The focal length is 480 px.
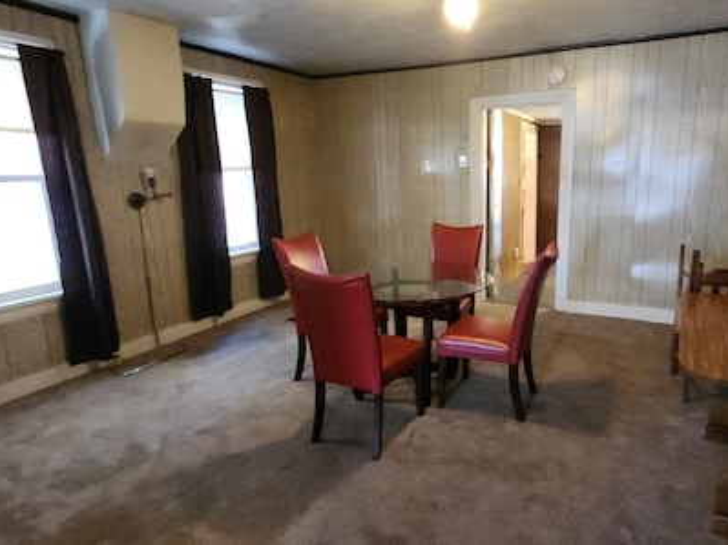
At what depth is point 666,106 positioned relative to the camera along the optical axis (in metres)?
3.45

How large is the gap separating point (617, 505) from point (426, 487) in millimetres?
763

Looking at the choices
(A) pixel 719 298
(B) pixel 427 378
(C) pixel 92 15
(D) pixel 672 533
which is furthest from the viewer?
(C) pixel 92 15

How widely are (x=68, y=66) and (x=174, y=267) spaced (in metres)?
1.51

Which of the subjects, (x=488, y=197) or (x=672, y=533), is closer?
(x=672, y=533)

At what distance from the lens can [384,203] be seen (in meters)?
5.16

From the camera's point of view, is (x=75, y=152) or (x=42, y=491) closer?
(x=42, y=491)

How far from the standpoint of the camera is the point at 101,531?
78.3 inches

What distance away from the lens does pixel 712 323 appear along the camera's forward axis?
1.75 m

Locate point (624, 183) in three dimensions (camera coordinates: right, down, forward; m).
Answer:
(2.17, -0.74, 3.74)

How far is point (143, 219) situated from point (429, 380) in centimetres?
248

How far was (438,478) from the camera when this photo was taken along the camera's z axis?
206 cm

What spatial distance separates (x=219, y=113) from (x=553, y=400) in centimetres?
361

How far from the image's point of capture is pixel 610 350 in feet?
10.6

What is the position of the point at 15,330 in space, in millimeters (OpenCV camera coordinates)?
(-2046, 351, 3233)

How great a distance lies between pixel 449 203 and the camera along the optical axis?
473 centimetres

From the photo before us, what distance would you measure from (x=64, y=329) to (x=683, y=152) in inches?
180

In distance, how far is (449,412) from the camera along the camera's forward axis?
260 centimetres

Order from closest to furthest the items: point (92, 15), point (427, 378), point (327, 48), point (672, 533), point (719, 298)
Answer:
point (672, 533)
point (719, 298)
point (427, 378)
point (92, 15)
point (327, 48)

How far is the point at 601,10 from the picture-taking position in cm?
288

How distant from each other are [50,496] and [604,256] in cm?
396

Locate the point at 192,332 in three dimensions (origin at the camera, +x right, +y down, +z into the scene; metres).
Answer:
(-1.38, 0.50, 4.26)

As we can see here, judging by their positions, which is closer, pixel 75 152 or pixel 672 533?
pixel 672 533
